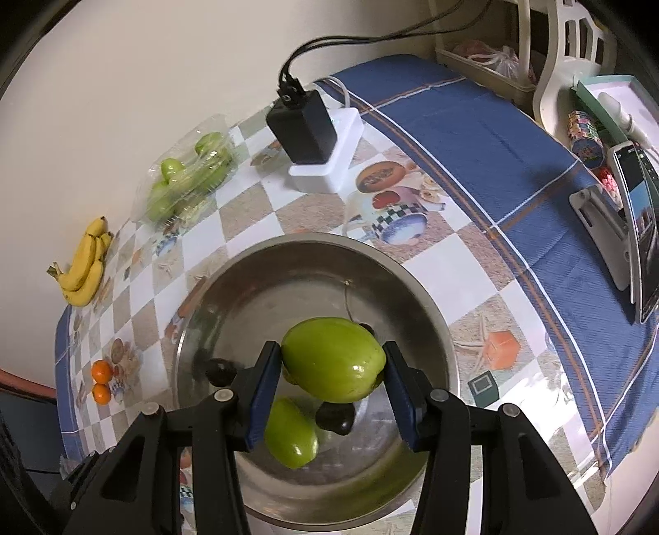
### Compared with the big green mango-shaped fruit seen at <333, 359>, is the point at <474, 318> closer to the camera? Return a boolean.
False

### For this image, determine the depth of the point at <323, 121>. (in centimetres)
That's 19cm.

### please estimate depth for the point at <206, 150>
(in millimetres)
317mm or so.

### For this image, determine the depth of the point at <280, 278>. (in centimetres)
Roughly 22cm.

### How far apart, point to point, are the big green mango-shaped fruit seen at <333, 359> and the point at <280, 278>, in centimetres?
approx 13cm

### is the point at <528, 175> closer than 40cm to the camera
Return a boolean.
True

